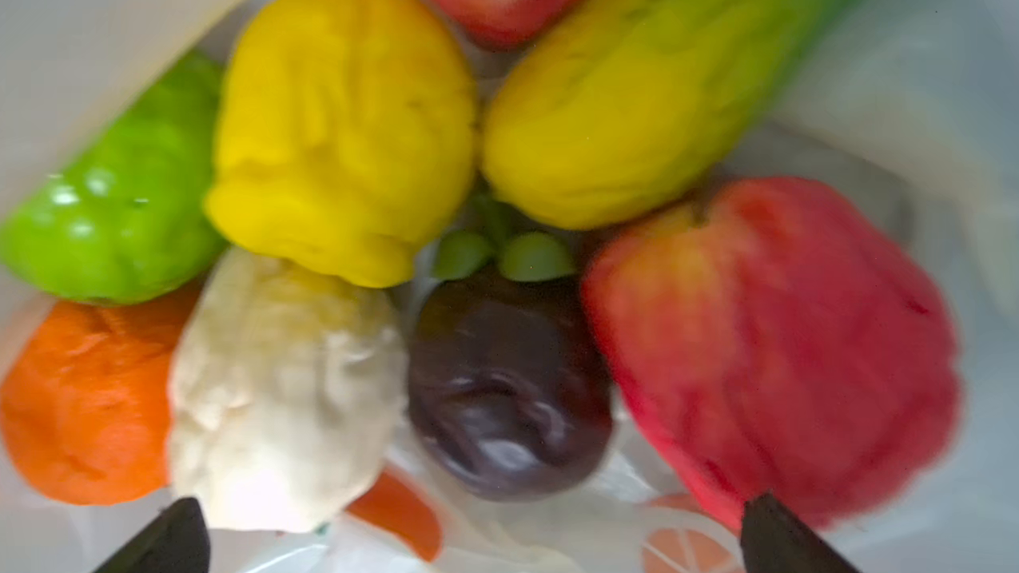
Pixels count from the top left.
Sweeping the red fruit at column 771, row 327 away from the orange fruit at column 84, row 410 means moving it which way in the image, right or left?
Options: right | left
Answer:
right
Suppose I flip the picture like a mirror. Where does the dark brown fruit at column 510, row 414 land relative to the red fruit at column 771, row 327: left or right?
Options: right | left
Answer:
right
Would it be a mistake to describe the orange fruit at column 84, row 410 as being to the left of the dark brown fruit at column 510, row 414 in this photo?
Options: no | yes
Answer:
no
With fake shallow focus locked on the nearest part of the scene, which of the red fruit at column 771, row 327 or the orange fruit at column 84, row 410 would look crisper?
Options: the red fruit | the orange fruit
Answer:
the red fruit
